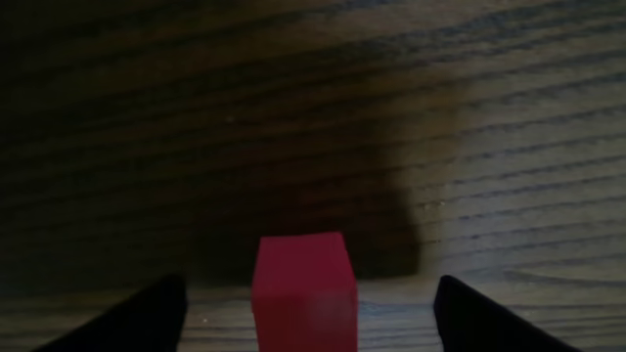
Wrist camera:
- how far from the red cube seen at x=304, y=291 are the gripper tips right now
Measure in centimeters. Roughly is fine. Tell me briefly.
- The red cube seen at x=304, y=291 lies roughly 2 centimeters from the fingertips.
